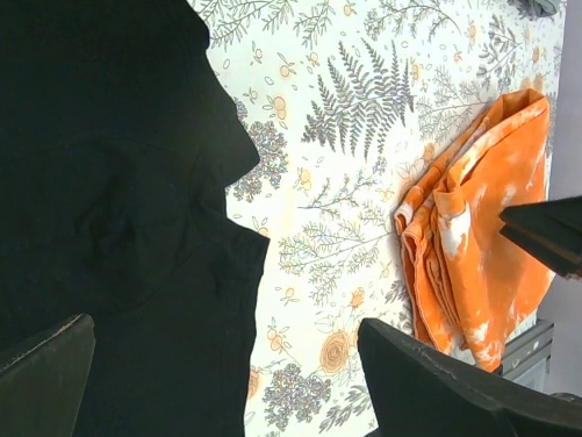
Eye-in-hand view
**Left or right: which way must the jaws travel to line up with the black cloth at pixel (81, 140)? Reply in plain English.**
With respect to the fingers, the black cloth at pixel (81, 140) is located on the left.

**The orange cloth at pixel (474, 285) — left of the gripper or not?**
no

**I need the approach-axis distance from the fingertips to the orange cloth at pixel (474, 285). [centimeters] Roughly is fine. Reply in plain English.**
The gripper's remaining advance to be level with the orange cloth at pixel (474, 285) is 20 cm.

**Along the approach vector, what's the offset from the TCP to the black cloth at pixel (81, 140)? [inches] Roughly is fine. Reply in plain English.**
Measured along the approach axis, the fingertips are short of the black cloth at pixel (81, 140) by 5 in.

